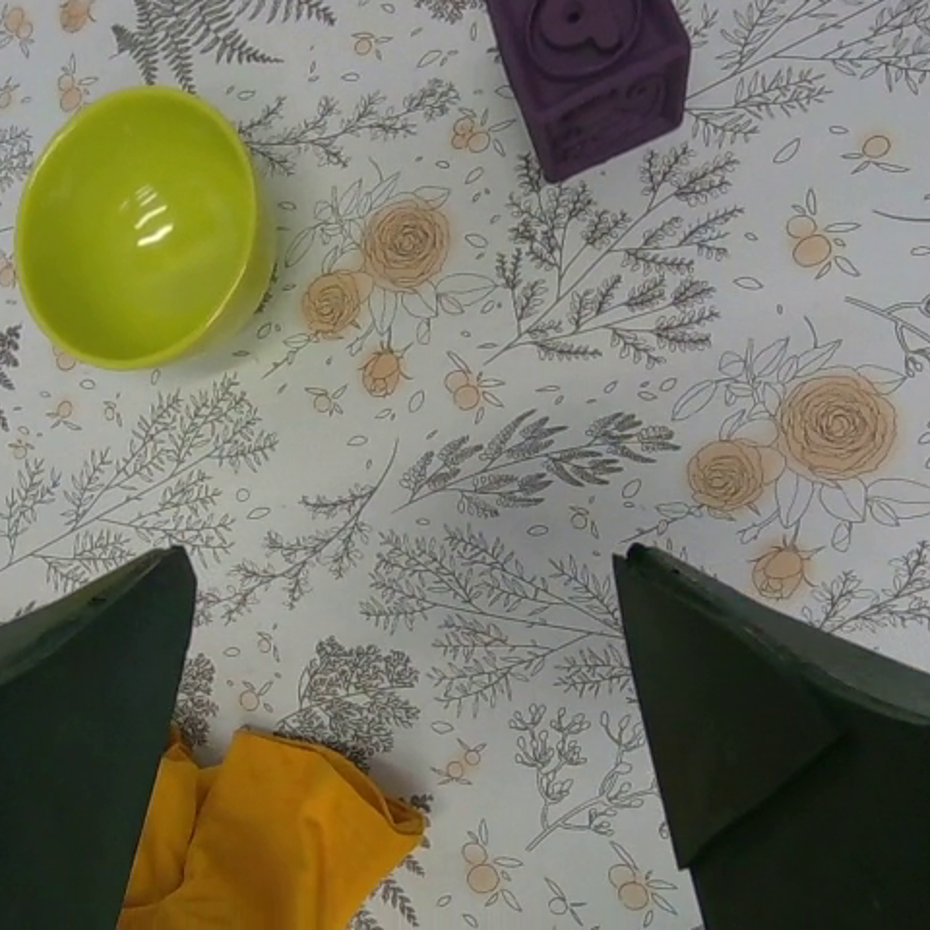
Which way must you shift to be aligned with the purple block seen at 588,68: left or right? Right
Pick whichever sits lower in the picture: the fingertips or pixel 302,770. Pixel 302,770
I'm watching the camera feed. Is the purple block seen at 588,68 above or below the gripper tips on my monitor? Above
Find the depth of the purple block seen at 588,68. 0.247 m
